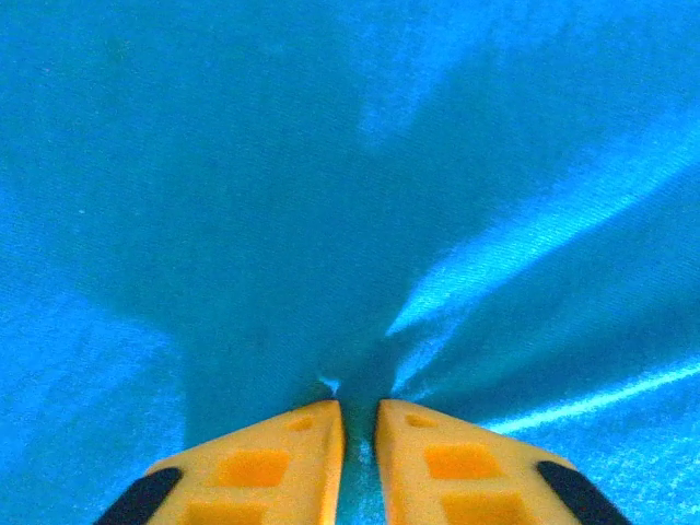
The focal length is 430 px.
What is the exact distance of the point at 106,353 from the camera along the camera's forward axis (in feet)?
0.27

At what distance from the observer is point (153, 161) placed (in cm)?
7.6

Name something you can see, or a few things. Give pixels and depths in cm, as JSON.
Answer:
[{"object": "blue cloth", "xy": [328, 163], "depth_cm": 7.7}]

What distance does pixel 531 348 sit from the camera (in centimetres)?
8.5

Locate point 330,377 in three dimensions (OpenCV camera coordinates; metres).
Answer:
(-0.004, 0.023, 0.086)

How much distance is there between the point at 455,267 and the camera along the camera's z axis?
0.08 meters

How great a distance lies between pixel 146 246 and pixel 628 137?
0.09 m

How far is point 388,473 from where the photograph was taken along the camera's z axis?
7.6 centimetres

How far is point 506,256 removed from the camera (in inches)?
3.20

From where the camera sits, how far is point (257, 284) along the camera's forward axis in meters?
0.08

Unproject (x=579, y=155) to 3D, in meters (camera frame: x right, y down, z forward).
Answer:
(0.041, -0.019, 0.077)

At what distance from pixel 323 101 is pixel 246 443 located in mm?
60

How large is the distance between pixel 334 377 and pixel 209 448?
2.7 centimetres

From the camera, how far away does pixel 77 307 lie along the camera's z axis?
3.19 inches

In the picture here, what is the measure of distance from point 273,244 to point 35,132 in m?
0.04
